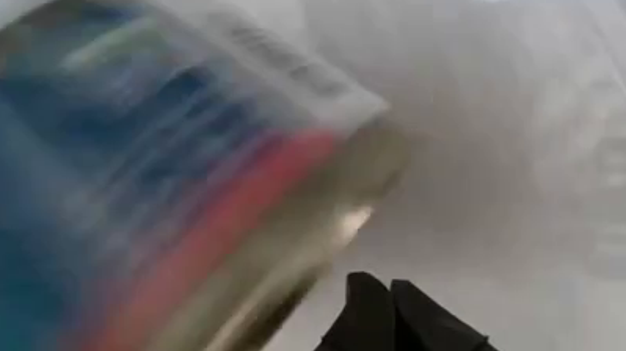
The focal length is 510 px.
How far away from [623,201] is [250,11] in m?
0.095

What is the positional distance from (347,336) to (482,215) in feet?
0.186

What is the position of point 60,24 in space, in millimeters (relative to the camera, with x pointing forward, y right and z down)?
(114, -54, -32)

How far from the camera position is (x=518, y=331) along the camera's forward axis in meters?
0.121

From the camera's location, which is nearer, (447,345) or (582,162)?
(447,345)

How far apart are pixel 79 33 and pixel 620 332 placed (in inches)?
5.48

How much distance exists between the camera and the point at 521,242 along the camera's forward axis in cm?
11.6

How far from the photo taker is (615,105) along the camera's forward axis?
10.6 centimetres

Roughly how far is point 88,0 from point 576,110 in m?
0.111

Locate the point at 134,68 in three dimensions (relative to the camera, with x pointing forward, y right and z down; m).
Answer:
(0.102, -0.035, -0.021)

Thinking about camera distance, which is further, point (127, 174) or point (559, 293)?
point (559, 293)

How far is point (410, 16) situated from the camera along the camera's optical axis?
0.113m

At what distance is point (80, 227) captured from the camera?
3.66 inches

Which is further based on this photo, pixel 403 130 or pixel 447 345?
pixel 403 130

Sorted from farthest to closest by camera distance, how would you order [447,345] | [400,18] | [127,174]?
[400,18] > [127,174] > [447,345]

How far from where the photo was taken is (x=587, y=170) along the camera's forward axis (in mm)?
110

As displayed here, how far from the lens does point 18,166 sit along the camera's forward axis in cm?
10.1

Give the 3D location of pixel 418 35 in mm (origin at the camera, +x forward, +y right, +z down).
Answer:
(114, 23, -31)

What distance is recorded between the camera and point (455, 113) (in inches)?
4.51

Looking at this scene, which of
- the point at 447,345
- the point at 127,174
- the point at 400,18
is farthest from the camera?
the point at 400,18

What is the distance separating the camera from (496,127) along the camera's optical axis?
0.371 feet

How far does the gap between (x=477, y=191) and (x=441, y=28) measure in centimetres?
3.8

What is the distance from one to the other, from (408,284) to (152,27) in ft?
0.243
